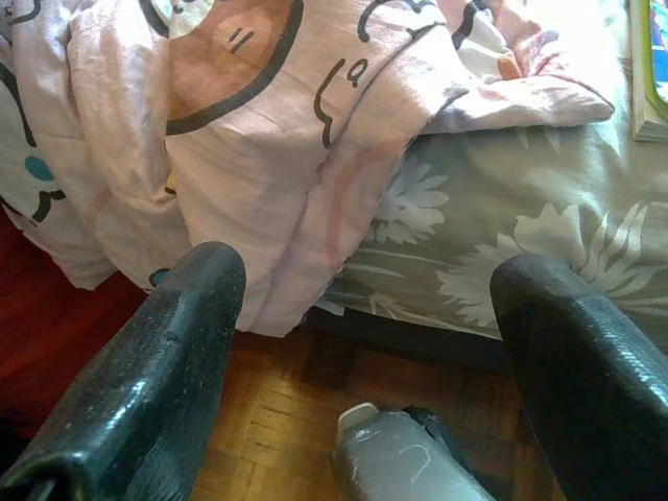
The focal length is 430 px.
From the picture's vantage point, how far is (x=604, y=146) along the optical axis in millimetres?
306

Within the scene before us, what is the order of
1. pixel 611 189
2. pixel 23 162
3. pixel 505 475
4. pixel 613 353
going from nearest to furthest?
pixel 613 353 < pixel 611 189 < pixel 23 162 < pixel 505 475

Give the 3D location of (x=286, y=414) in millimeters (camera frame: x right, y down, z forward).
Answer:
(-71, 256, 644)

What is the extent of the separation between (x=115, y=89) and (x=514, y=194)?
317 millimetres

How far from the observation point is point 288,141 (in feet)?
0.912

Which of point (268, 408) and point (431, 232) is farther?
point (268, 408)

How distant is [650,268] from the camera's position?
308 mm

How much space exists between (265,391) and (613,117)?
22.43 inches

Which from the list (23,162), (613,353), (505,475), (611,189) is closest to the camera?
(613,353)

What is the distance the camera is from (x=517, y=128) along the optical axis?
0.309 metres

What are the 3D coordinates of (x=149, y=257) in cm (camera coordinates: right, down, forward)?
(-18.7, 1.0, 43.0)

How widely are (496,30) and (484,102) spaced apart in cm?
7.3

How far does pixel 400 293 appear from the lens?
0.431 meters

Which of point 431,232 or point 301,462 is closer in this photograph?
point 431,232

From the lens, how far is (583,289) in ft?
0.250

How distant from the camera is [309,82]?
0.269m

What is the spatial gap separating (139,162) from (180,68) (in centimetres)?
8.2

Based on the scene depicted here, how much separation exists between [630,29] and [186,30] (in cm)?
35.5

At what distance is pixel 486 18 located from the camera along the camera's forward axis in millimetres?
327

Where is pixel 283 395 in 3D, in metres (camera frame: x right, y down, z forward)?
(-0.078, 0.229, 0.656)

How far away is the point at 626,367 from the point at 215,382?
0.068 m

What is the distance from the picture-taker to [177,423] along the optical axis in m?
0.062

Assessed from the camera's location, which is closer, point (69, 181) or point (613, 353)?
point (613, 353)
